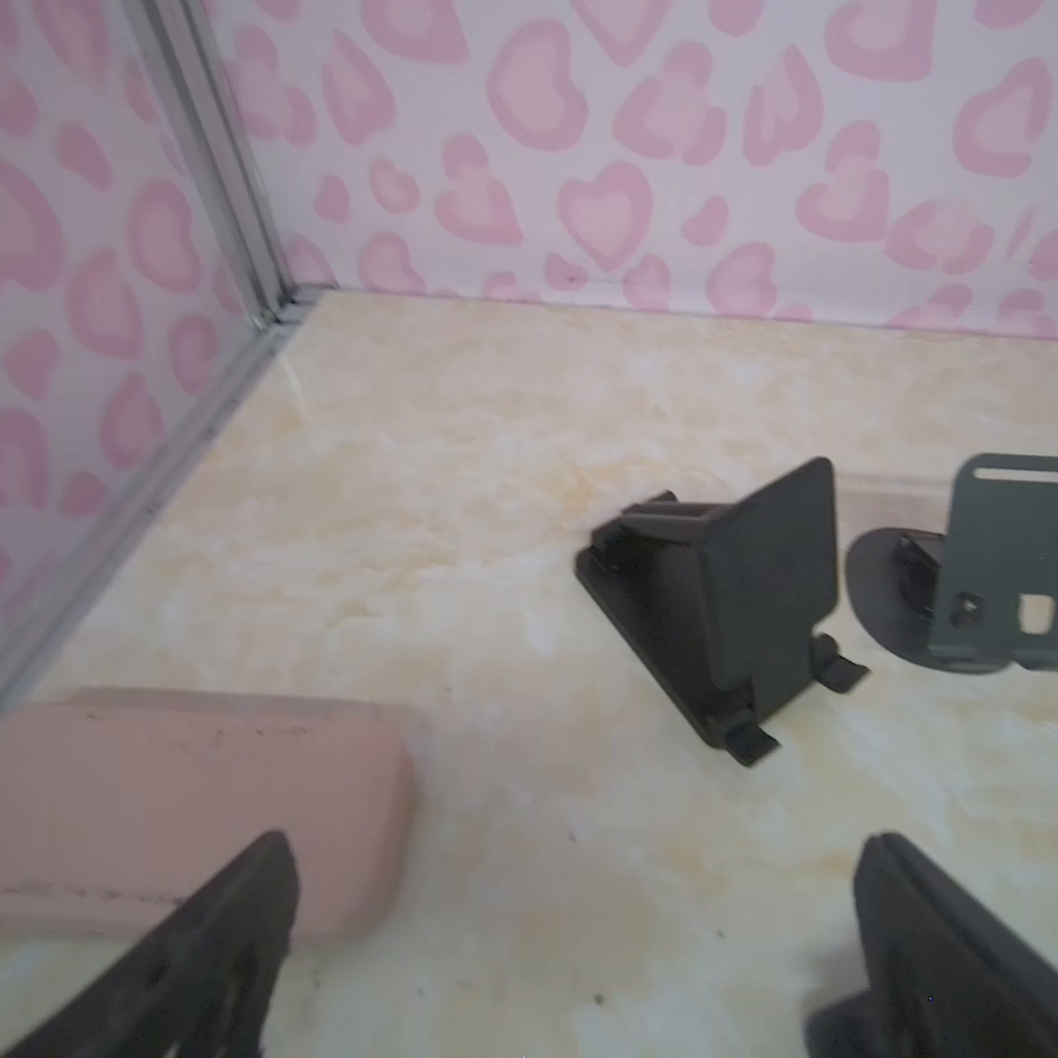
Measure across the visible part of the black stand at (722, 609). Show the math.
Physical size ≈ 10.1 cm
Edge pixels: (647, 669), (836, 521)
Apparent size = √((836 − 647)² + (669 − 521)²) = 240 px
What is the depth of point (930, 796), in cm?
24.0
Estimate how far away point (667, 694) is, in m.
0.267
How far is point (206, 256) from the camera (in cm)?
47.0
